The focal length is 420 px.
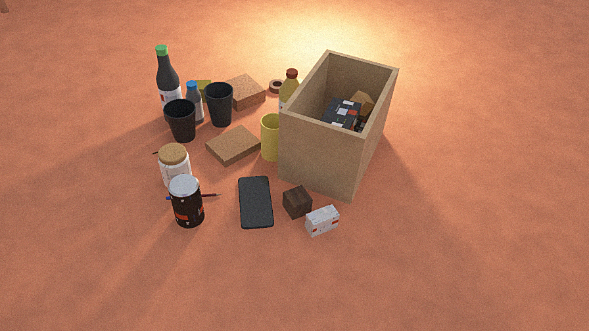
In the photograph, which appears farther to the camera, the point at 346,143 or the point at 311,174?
the point at 311,174

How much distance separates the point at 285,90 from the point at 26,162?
69.7cm

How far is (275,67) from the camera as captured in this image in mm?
1444

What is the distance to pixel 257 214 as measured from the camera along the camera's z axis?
996mm

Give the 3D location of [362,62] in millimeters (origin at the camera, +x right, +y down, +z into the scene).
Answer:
(177, -268, 1094)

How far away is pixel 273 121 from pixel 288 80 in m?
0.114

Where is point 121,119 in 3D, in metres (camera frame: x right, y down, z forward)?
(-0.503, -0.135, 1.223)

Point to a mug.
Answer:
[269, 136]

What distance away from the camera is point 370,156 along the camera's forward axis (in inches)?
44.03

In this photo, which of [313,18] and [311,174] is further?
[313,18]

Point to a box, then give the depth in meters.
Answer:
[246,92], 1.267 meters

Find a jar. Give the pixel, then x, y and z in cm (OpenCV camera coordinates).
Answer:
[173, 161], at (-28.0, -0.8, 97.4)

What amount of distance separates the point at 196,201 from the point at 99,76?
716mm

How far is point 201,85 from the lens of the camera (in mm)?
1272

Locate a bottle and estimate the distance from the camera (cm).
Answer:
(166,77), 111.3 cm

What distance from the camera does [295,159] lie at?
1014mm

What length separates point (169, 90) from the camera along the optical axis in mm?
1135

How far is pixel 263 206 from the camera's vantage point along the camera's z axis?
1.013 m

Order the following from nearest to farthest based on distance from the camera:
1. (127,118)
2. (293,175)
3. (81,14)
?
(293,175) → (127,118) → (81,14)

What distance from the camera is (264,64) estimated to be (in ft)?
4.775

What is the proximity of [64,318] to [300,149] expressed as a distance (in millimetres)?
593
